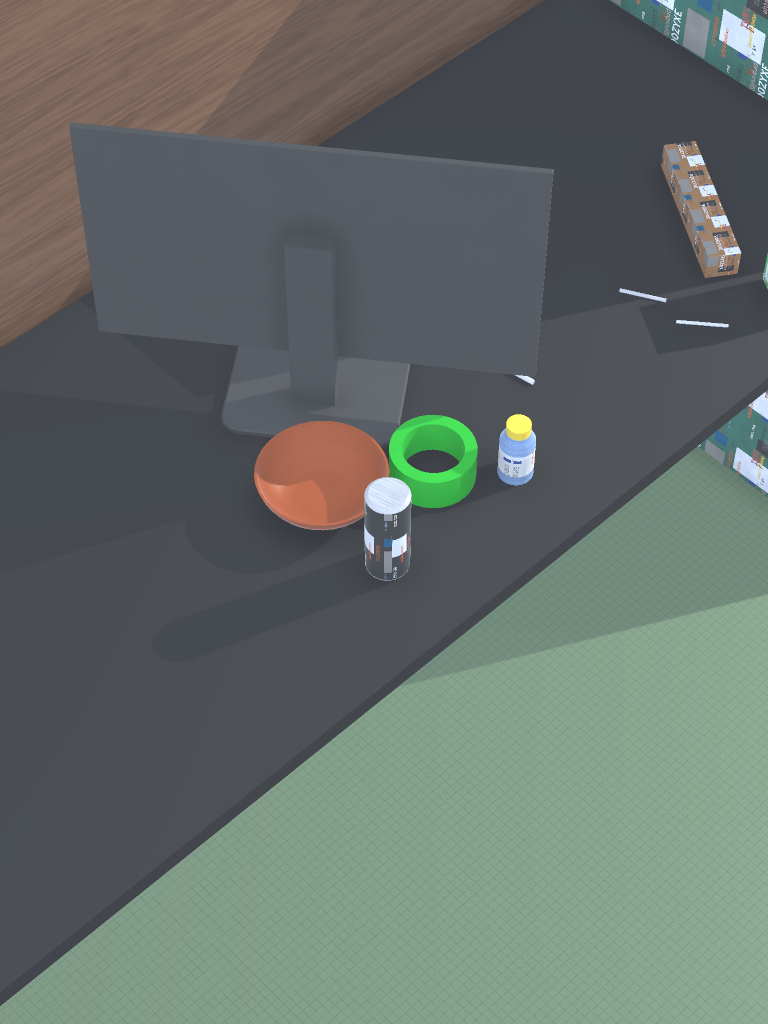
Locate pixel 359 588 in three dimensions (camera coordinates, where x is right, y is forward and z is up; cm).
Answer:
(-2.9, 254.0, -8.9)

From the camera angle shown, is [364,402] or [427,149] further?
[427,149]

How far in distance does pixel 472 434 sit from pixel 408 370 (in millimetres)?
162

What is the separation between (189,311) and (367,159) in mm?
352

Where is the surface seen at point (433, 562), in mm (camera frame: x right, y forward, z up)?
(58, 2564, -59)

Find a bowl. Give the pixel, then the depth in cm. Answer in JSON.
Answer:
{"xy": [319, 474], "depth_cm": 264.0}

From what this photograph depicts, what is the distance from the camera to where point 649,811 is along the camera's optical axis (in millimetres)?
3240

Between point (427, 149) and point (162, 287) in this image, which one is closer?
point (162, 287)

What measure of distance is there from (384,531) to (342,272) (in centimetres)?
31.7

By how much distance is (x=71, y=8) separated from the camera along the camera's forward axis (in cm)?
252.0

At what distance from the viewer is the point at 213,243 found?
100.07 inches

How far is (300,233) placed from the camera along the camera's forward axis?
2504 millimetres

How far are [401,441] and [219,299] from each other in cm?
27.7

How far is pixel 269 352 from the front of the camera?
9.037 feet

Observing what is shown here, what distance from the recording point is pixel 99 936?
10.208 ft

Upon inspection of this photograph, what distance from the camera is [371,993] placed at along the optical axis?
10.033ft

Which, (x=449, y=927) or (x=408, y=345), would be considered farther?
(x=449, y=927)

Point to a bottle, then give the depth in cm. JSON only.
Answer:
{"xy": [516, 451], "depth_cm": 258.6}

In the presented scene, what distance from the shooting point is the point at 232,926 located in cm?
312.2
